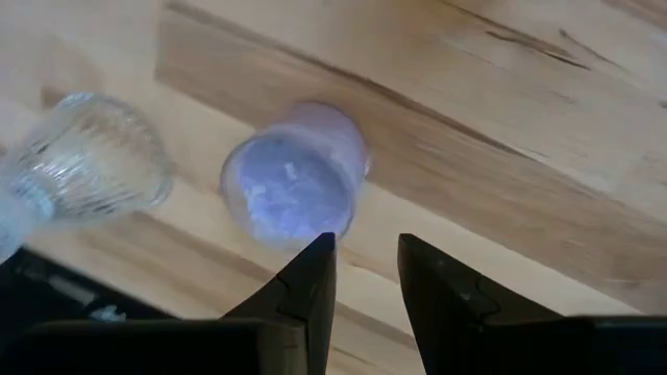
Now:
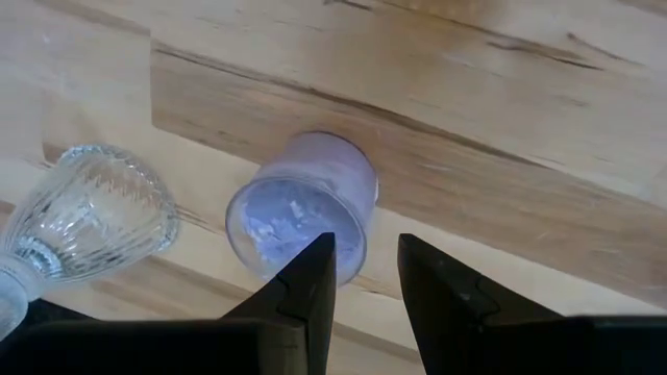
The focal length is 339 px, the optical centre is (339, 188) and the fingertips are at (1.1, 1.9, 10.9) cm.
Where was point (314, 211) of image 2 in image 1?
[307, 175]
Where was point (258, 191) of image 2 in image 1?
[256, 148]
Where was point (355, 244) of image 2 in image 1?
[342, 209]
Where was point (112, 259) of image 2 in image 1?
[101, 208]
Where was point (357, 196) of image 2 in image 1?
[350, 164]
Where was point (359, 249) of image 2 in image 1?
[345, 214]
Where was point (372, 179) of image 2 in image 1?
[365, 153]
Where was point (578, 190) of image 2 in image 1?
[558, 183]
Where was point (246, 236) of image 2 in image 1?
[240, 195]
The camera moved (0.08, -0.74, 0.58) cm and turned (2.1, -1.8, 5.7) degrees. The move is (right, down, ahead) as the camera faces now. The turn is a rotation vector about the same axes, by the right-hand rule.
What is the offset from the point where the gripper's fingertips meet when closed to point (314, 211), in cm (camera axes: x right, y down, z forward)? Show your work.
Match in image 1: (307, 175)
Lens distortion: small
Corrected for the turn = (307, 175) rotated by (-2.1, 1.8, -5.7) degrees = (317, 190)
Disparity in y = 190 - 211 = -21 px
Pixels from centre = 190 - 188 = 2 px
Depth = (focal length × move down - pixels from centre × move ahead) / disparity = (339 × (-0.74) - 2 × 0.58) / (-21) = (-250.86 - 1.16) / (-21) = -252.02 / (-21) = 12.0 cm
Right of the camera = (x - centre x) × depth / focal length = (314 - 339) × 12.0 / 339 = -0.9 cm
Down from the camera = (y - centre y) × depth / focal length = (211 - 188) × 12.0 / 339 = 0.8 cm
Offset = (right, down, depth) - fingertips = (-0.9, 0.8, 12.0) - (1.1, 1.9, 10.9) = (-2.0, -1.1, 1.1) cm
If I closed now, would that point be between the fingertips? maybe
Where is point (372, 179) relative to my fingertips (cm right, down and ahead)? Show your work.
Match in image 1: (365, 153)
Lens distortion: small
Corrected for the turn = (365, 153) rotated by (-2.1, 1.8, -5.7) degrees = (373, 162)
Disparity in y = 162 - 179 = -17 px
Pixels from centre = 162 - 188 = -26 px
Depth = (focal length × move down - pixels from centre × move ahead) / disparity = (339 × (-0.74) - (-26) × 0.58) / (-17) = (-250.86 - (-15.08)) / (-17) = -235.78 / (-17) = 13.9 cm
Right of the camera = (x - centre x) × depth / focal length = (372 - 339) × 13.9 / 339 = 1.4 cm
Down from the camera = (y - centre y) × depth / focal length = (179 - 188) × 13.9 / 339 = -0.4 cm
Offset = (right, down, depth) - fingertips = (1.4, -0.4, 13.9) - (1.1, 1.9, 10.9) = (0.3, -2.3, 3.0) cm
If I closed now, would that point be between the fingertips? no
